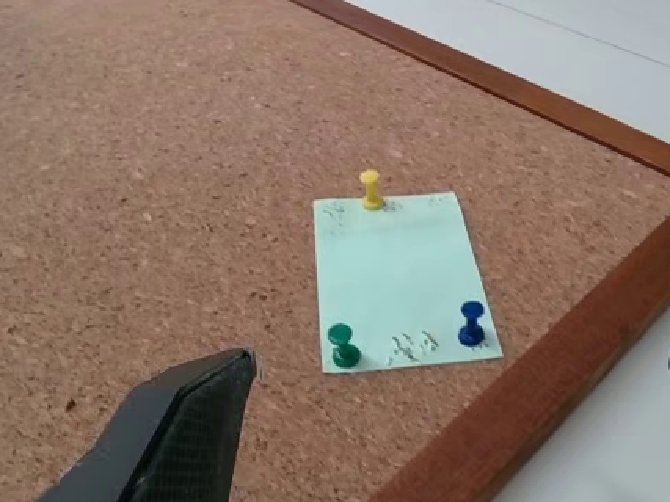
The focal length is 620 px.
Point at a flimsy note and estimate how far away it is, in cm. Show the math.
Position in the image: (394, 283)
Opposite edges: (318, 288), (479, 276)
Size in the image = √((479 − 318)² + (288 − 276)²) = 161 px
Physical size ≈ 5.0 cm
Distance = focal length × physical size / size in the image = 620 × 5.0 / 161 = 19.3 cm
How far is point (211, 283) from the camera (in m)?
0.192
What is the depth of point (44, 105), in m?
0.260
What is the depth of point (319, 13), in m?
0.325
